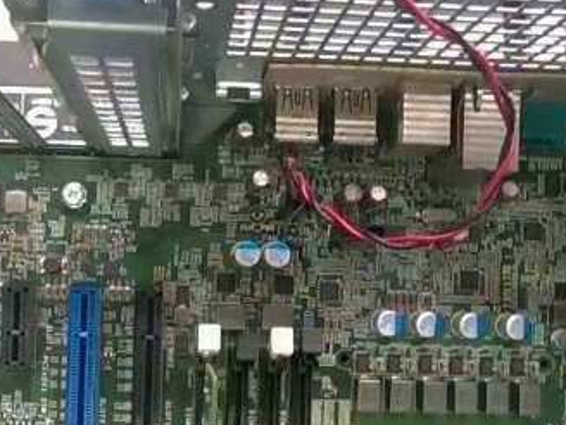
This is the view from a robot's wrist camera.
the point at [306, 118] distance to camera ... 0.211 m.
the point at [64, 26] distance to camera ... 0.112 m.
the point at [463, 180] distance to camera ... 0.225 m.
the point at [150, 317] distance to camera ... 0.211 m.
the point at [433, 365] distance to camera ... 0.226 m.
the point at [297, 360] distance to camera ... 0.213 m.
